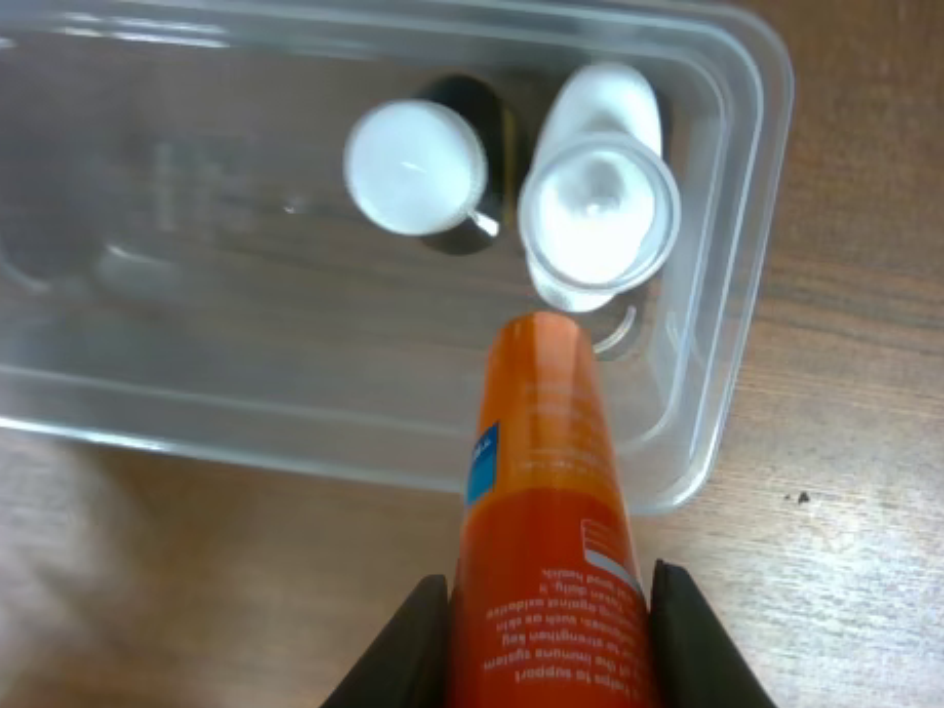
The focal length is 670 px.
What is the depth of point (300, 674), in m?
0.356
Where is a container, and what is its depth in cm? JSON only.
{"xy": [144, 294], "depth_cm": 29.4}
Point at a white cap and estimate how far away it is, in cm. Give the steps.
Location: (413, 154)
Edge pixels: (345, 168), (487, 168)
Apparent span = 487 - 345 = 142 px
Real span: about 3.2 cm
Distance from the camera = focal length * real span / apparent span = 670 * 3.2 / 142 = 15.1 cm
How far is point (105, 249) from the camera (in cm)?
28.9
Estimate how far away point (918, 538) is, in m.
0.296
